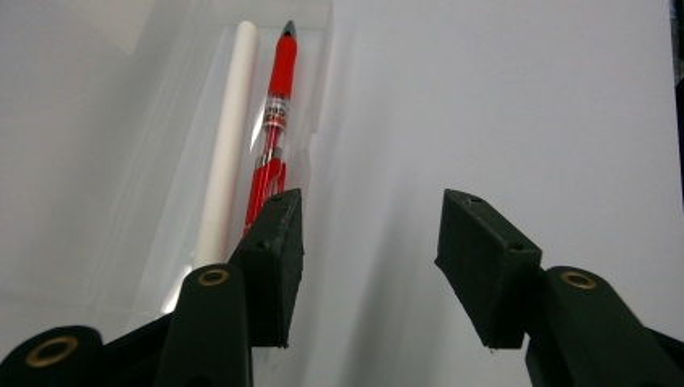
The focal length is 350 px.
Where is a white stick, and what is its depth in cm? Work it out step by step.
Position in the image: (226, 136)
Endpoints: (215, 144), (240, 148)
Size in pixels = sqrt((240 - 215)**2 + (148 - 144)**2) = 25 px
Actual size ~ 1.2 cm
Depth = focal length * actual size / size in pixels = 350 * 1.2 / 25 = 16.8 cm
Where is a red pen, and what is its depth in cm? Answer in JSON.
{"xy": [271, 136], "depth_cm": 16.9}
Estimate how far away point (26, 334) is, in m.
0.149
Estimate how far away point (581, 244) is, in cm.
15.2
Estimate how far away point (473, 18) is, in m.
0.205
